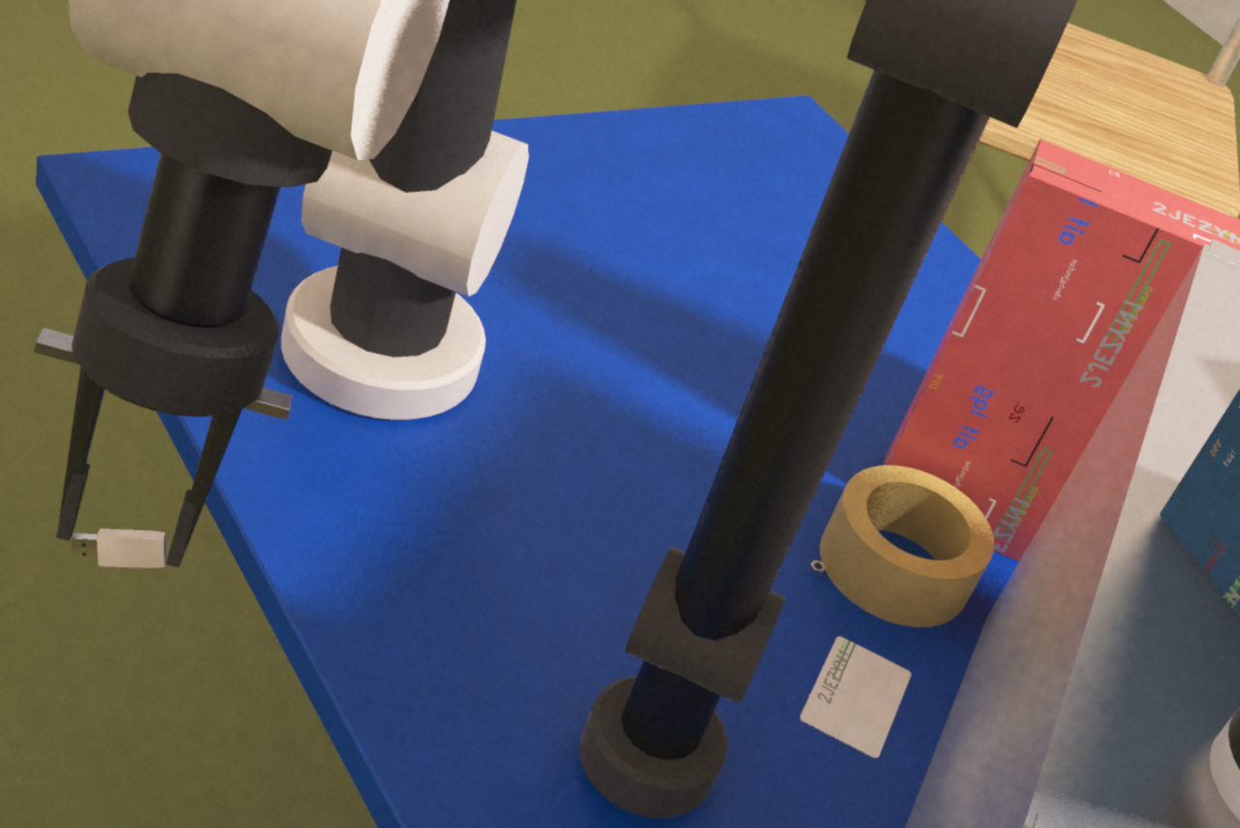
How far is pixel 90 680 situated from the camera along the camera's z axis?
66.09 inches

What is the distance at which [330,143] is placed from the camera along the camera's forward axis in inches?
26.00

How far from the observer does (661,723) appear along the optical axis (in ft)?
3.068

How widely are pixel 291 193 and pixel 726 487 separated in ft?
2.124

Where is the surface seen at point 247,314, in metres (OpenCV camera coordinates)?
(-0.165, -0.044, 0.743)

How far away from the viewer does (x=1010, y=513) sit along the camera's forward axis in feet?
3.955

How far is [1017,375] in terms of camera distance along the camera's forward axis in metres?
1.143

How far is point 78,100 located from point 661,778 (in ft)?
5.996

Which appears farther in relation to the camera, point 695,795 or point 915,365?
point 915,365

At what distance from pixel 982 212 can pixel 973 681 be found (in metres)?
1.969

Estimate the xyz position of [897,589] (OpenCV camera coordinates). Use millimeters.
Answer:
(185, 117, 1124)

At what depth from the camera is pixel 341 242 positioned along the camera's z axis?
3.652 feet

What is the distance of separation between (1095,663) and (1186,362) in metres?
0.254

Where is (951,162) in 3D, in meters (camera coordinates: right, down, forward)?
(0.127, -0.096, 0.646)

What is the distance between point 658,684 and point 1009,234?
0.388m

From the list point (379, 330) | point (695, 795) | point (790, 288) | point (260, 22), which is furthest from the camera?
point (379, 330)

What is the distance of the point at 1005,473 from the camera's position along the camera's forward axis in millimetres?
1189

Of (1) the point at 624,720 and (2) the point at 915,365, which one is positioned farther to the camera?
(2) the point at 915,365

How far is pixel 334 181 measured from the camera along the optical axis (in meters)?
1.075

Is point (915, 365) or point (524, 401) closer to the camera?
point (524, 401)

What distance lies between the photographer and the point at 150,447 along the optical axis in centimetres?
194.7

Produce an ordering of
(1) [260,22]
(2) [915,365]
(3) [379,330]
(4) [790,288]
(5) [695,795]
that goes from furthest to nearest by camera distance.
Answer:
(2) [915,365] > (3) [379,330] > (5) [695,795] > (4) [790,288] > (1) [260,22]

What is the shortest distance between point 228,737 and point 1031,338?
0.936 metres
